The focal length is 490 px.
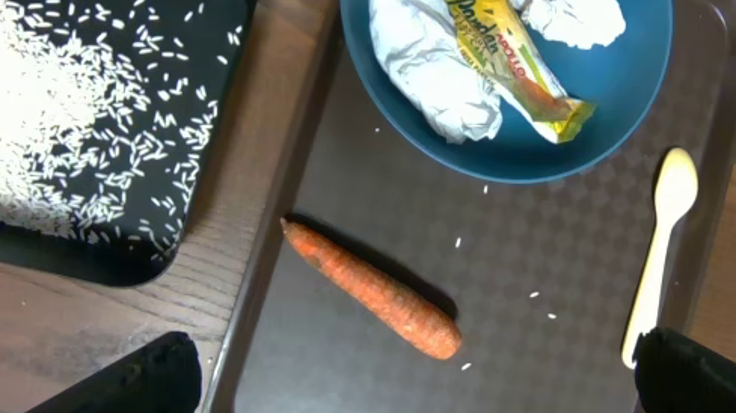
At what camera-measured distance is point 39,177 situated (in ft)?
0.931

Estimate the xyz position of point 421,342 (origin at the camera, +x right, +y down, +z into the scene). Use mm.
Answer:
(33, 81, 295)

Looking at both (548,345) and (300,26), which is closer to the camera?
(300,26)

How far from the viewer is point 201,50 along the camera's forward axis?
29.0 cm

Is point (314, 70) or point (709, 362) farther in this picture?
point (314, 70)

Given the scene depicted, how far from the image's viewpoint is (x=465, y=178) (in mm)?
315

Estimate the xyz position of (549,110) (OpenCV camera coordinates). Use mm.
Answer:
(113, -60, 294)

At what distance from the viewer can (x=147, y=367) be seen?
0.083 metres

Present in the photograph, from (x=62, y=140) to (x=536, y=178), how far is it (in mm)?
264

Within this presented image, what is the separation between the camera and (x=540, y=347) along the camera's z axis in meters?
0.329

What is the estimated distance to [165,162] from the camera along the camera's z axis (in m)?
0.292

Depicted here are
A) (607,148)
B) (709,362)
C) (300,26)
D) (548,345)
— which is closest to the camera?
(709,362)

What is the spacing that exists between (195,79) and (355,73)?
0.306 ft

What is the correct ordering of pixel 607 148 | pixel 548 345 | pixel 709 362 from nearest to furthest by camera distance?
pixel 709 362 → pixel 607 148 → pixel 548 345

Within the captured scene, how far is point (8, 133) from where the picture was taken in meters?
0.280

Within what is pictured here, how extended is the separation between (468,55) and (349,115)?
8.1 centimetres

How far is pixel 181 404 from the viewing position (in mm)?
95

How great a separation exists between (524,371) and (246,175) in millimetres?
223

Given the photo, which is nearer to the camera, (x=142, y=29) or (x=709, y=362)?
(x=709, y=362)

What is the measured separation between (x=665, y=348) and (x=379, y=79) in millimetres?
228

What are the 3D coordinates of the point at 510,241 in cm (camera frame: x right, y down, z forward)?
(9.6, 2.4, 32.2)

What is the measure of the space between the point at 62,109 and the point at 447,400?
28.8 centimetres

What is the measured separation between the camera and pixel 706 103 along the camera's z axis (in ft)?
1.100
